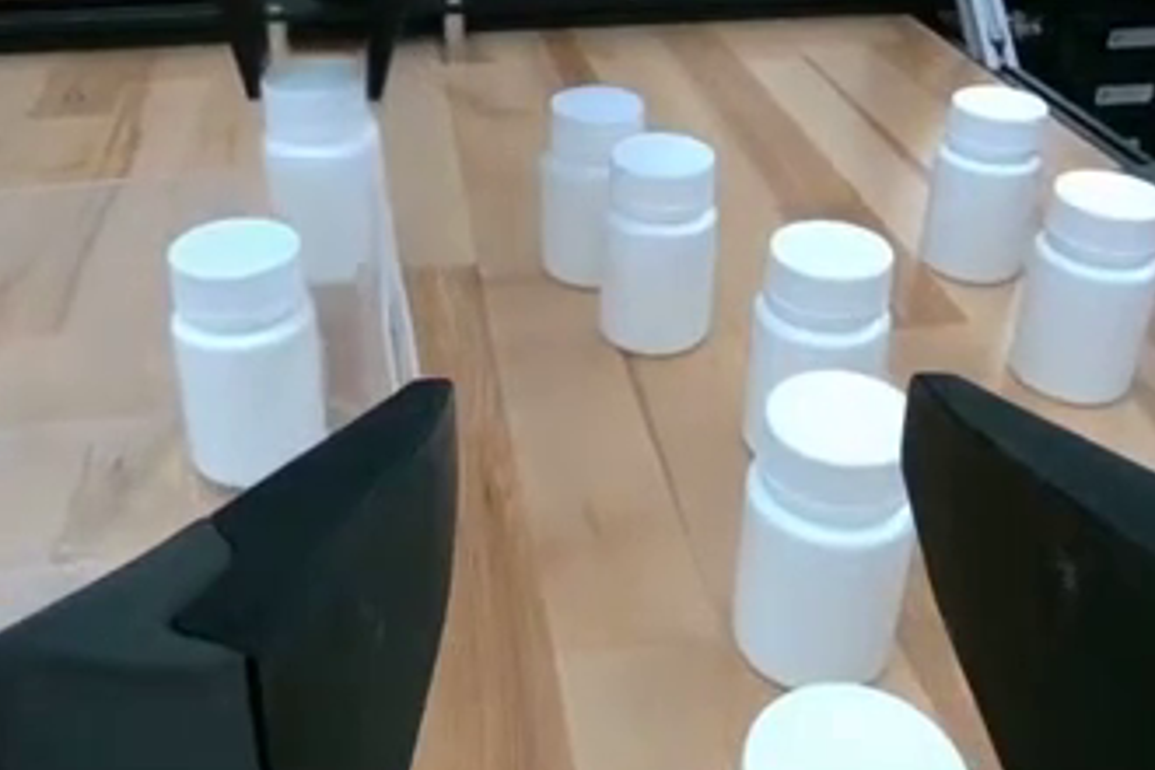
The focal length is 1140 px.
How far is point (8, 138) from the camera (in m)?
0.56
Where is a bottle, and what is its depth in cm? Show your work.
Pixel: (1097, 250)
Edges: (1064, 402), (1115, 173)
Span in the image = √((1115 − 1064)² + (402 − 173)²) = 235 px
Actual span ≈ 7.8 cm
Depth = focal length × actual span / span in the image = 1140 × 7.8 / 235 = 37.8 cm
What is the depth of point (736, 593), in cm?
28.2
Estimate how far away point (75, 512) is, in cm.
32.5
